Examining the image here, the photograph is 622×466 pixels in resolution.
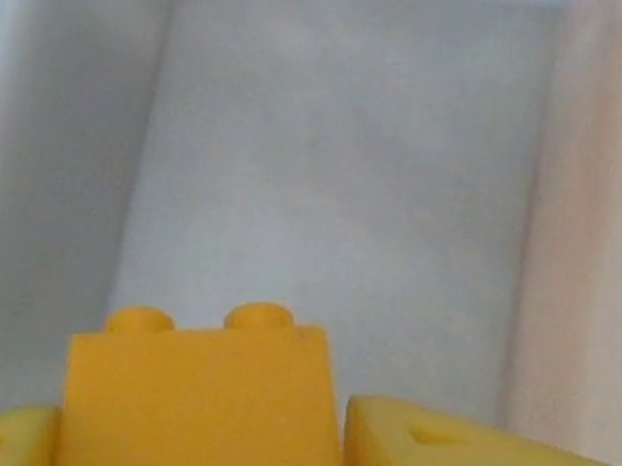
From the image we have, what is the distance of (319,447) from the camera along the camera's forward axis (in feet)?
0.285

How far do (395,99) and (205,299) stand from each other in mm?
70

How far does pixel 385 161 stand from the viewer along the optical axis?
0.654ft

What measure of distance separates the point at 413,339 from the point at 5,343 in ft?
0.311

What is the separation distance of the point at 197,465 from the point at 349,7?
14.6cm

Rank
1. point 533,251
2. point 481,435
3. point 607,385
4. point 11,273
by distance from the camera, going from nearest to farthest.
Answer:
point 481,435 → point 607,385 → point 11,273 → point 533,251

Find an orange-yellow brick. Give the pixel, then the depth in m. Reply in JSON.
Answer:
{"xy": [195, 433], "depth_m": 0.086}

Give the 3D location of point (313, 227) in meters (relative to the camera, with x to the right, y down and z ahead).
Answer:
(0.000, -0.002, 0.200)

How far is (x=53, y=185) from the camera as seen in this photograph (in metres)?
0.159

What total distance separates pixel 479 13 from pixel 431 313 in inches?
2.96

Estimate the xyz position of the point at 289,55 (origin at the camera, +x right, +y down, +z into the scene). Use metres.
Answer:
(-0.006, -0.047, 0.204)

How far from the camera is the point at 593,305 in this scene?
0.394 feet

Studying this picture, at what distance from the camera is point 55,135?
0.155 m

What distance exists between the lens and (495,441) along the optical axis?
0.084 metres

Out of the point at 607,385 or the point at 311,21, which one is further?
the point at 311,21

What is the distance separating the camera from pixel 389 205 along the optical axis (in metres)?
0.198

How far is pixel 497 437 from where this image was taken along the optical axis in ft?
0.278

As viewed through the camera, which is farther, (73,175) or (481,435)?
(73,175)
